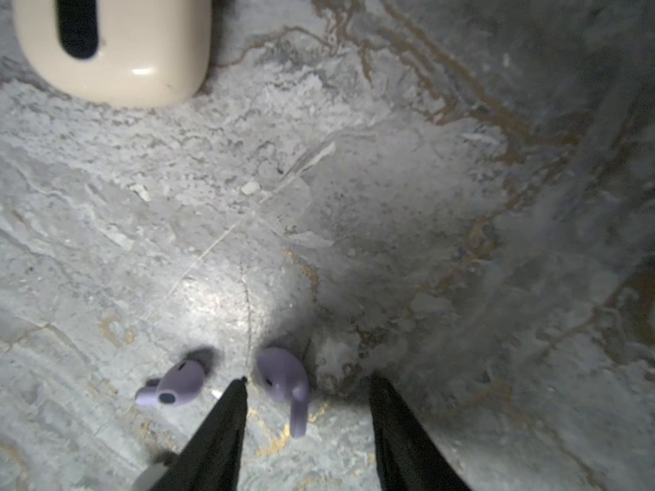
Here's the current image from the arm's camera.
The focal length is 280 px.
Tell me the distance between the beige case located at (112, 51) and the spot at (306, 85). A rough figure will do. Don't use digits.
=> five centimetres
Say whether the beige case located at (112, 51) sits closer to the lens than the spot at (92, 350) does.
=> yes
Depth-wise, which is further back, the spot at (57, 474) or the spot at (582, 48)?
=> the spot at (57, 474)
